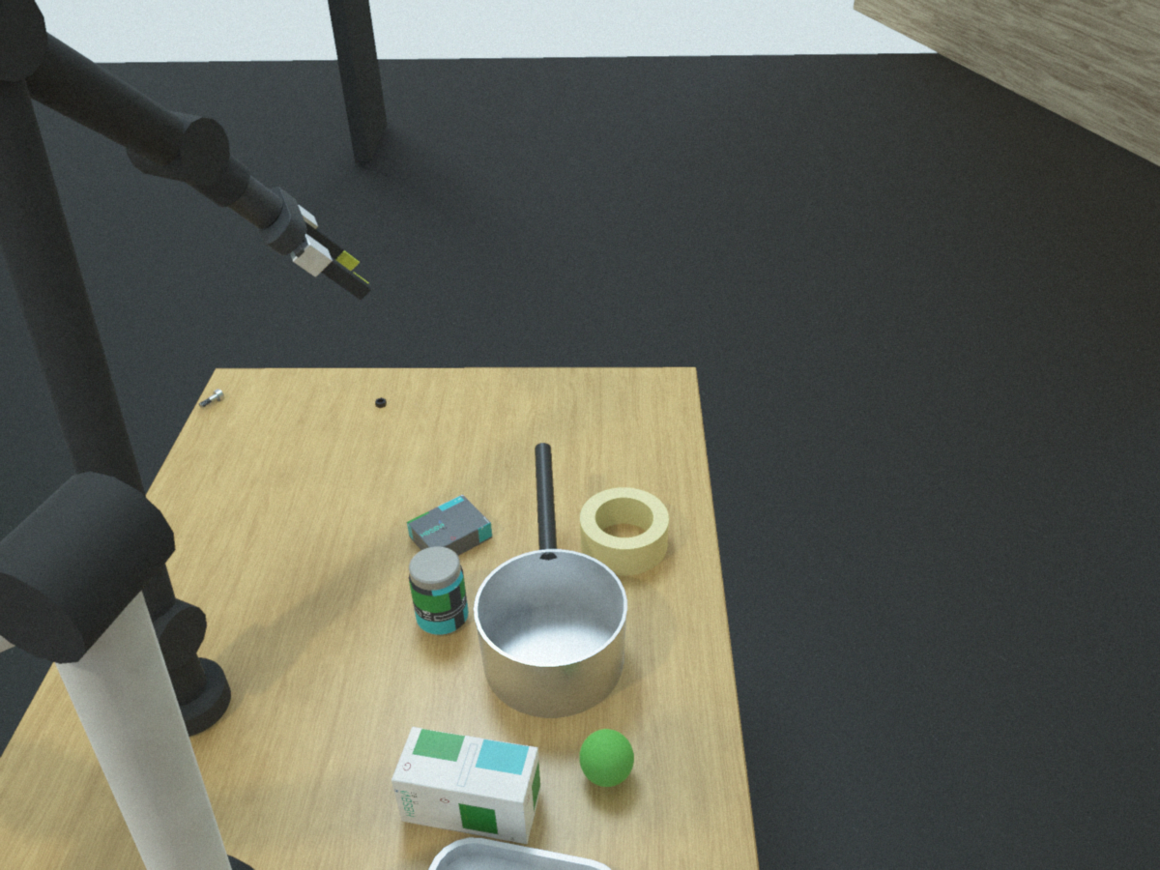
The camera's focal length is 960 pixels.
The estimated depth of the ball at <606, 758> from the camera is 97.0 cm.
The distance from the ball at <606, 758> to the jar at <438, 591> is 28.0 cm.
The jar at <438, 591> has a depth from the camera of 111.4 cm.
The z-distance from the camera to the box at <468, 784> is 92.4 cm.
Looking at the point at <1084, 644> and the point at <483, 586>, the camera sits closer to the point at <483, 586>.
Relative to the camera, the point at <505, 699> sits at a depth of 107.8 cm.
Between the point at <920, 194> and the point at <34, 71>, the one lying at greater depth is the point at <920, 194>.
The depth at the point at <573, 604> is 118.7 cm.
